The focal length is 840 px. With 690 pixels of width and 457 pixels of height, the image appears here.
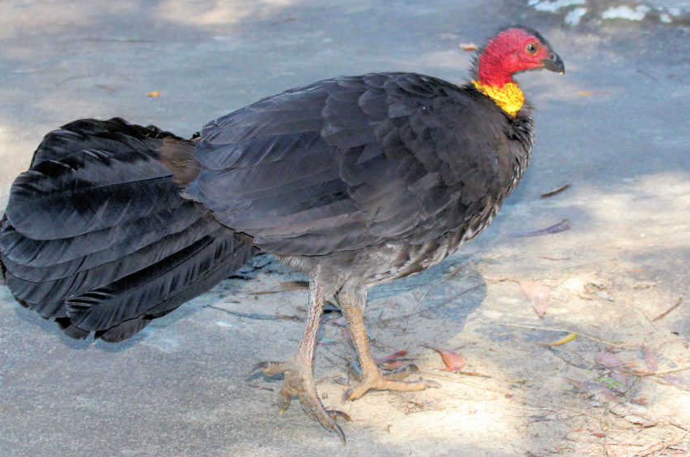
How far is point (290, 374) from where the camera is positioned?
3.38 m

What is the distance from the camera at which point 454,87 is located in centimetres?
367

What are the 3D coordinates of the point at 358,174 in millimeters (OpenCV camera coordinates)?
(53, -205, 3188)

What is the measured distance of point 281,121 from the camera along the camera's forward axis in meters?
3.27

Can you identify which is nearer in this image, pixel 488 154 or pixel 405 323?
pixel 488 154

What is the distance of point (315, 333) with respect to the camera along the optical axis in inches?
137

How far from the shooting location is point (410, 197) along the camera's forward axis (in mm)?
3251

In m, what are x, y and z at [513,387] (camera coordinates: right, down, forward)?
(0.69, 0.65, 3.48)

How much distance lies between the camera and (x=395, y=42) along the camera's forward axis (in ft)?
27.3

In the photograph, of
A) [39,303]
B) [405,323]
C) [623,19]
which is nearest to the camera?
[39,303]

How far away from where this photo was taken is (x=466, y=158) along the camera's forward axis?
337 centimetres

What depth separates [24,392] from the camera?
10.8 ft

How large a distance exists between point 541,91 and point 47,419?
510cm

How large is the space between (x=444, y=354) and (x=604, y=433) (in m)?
0.83

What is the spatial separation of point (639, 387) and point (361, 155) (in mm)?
1473

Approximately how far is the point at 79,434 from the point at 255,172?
3.83 feet

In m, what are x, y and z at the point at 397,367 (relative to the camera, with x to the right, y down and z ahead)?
(0.23, 0.62, 3.74)

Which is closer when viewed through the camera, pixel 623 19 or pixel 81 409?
pixel 81 409

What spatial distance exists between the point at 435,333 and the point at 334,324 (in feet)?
1.75

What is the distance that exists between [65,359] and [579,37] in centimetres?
599

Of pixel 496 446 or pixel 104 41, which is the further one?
pixel 104 41

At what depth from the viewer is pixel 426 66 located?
24.7ft

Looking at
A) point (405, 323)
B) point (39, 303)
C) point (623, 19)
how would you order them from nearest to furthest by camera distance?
point (39, 303), point (405, 323), point (623, 19)
